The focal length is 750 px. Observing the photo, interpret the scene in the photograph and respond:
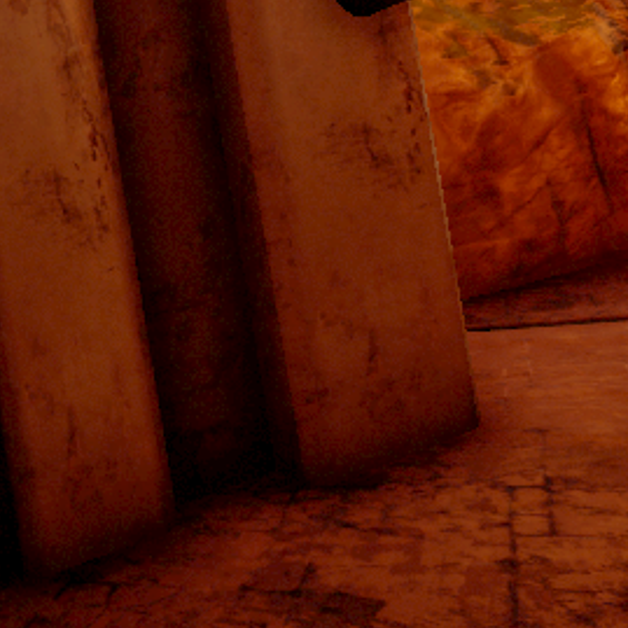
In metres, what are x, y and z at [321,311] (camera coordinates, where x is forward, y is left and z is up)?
(6.28, -0.02, 0.07)

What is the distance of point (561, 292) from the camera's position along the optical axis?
12.0 meters

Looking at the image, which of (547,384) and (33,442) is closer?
(33,442)

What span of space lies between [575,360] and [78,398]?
18.2ft

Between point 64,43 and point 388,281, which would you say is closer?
point 64,43

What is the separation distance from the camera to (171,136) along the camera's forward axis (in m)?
6.07

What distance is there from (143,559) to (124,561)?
14 centimetres

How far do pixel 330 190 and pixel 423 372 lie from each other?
1823 mm

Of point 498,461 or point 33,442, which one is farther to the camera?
point 498,461

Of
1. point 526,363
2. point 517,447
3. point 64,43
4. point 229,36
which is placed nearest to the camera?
point 64,43

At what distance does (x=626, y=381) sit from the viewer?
797 cm

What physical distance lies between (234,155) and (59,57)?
1694mm

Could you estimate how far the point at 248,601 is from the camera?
505 cm

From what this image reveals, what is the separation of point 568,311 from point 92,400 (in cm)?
731

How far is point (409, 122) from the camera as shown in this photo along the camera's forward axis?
660 centimetres

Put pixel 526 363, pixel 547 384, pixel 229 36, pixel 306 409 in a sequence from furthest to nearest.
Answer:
pixel 526 363 → pixel 547 384 → pixel 306 409 → pixel 229 36

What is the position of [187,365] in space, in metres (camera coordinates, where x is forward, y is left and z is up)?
(6.38, 1.09, -0.38)

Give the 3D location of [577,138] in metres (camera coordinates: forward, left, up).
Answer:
(13.22, -4.47, 3.13)

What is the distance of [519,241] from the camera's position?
12763mm

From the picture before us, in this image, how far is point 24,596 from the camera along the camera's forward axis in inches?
212

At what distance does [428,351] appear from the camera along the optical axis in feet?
22.7

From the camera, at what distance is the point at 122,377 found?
18.7 feet

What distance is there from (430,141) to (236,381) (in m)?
2.74
